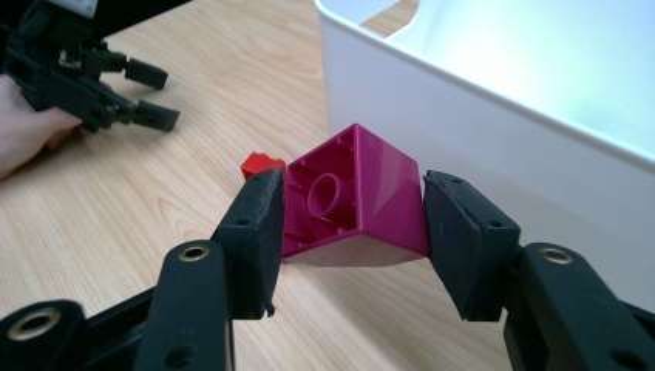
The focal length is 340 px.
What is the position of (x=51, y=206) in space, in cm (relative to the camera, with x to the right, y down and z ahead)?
(-24.3, 1.9, 29.4)

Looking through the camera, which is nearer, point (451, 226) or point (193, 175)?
point (451, 226)

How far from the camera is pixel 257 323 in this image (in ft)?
0.730

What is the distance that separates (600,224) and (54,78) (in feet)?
1.212

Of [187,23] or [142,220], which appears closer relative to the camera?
[142,220]

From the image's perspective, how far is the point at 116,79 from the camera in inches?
16.00

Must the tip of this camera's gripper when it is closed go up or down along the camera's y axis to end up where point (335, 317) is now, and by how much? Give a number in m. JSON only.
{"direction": "down", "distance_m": 0.081}

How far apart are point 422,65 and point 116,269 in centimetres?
25.5

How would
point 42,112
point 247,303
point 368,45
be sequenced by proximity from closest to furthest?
1. point 247,303
2. point 368,45
3. point 42,112

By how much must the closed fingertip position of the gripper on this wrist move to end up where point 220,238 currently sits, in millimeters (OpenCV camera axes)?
(-32, 5, -40)

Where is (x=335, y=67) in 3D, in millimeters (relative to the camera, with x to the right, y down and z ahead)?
(5, -67, 192)

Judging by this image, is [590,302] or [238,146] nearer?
[590,302]

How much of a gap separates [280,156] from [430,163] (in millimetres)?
167

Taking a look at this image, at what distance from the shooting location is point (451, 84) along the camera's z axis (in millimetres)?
138

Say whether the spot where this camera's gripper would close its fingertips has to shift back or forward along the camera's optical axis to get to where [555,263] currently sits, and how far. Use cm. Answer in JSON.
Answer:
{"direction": "back", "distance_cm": 4.9}

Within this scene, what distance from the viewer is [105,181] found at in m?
0.309

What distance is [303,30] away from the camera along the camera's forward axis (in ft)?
1.501

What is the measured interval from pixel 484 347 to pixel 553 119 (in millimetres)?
153

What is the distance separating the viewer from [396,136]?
188mm

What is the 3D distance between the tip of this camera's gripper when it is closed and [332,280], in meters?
0.139

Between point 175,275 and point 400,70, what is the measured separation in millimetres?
131

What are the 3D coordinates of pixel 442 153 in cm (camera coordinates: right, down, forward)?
(5.8, -1.6, 16.9)

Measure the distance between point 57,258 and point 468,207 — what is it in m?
0.309

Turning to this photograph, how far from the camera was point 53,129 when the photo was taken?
295 millimetres

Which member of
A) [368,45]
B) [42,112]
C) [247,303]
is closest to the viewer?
[247,303]

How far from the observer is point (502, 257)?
0.235 feet

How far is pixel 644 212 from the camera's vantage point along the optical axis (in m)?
0.114
